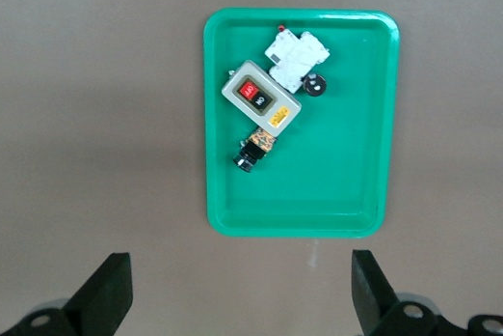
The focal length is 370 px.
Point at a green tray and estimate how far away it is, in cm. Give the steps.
Position in the image: (318, 185)
Edge pixels: (298, 235), (302, 9)
Size in the image = √((302 - 298)² + (235 - 9)²) = 226 px
True size ≈ 33.3 cm
Distance = focal length × true size / size in the image = 370 × 33.3 / 226 = 54.5 cm
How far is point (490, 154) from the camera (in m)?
0.566
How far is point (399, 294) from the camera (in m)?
0.619
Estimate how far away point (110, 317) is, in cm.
13.0
